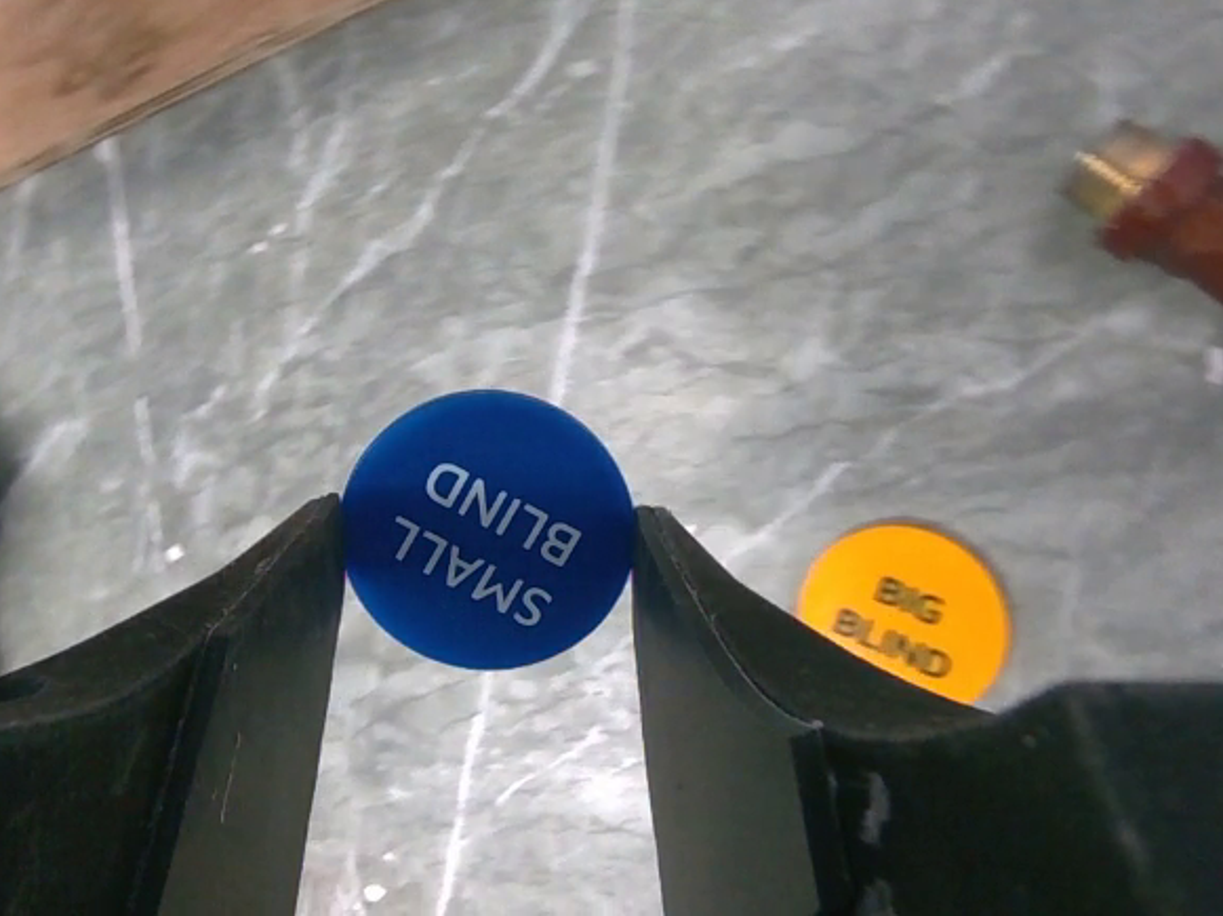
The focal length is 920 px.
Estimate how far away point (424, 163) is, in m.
0.292
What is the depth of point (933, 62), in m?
0.224
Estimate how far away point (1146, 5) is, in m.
0.204
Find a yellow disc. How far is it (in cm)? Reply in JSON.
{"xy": [899, 594], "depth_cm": 22.9}
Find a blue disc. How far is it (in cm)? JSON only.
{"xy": [485, 504], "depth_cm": 14.7}
